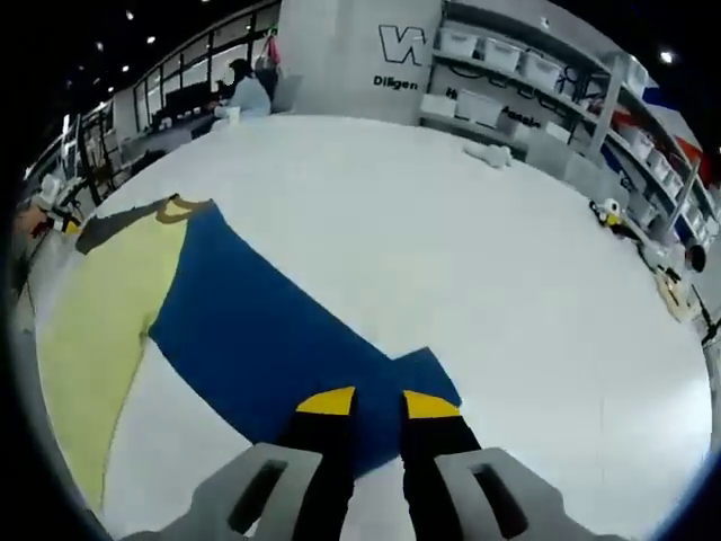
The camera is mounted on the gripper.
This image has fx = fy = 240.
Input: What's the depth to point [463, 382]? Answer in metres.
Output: Somewhere near 0.160 metres.
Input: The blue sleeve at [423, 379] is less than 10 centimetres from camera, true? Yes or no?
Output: No
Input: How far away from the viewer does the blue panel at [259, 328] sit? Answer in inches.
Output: It's roughly 6.7 inches from the lens.
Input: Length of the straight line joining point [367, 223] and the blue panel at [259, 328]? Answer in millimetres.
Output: Straight line: 172 millimetres.
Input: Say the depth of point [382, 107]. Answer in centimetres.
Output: I'd estimate 196.6 centimetres.
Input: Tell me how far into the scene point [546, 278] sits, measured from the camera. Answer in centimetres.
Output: Point [546, 278] sits about 25.0 centimetres away.
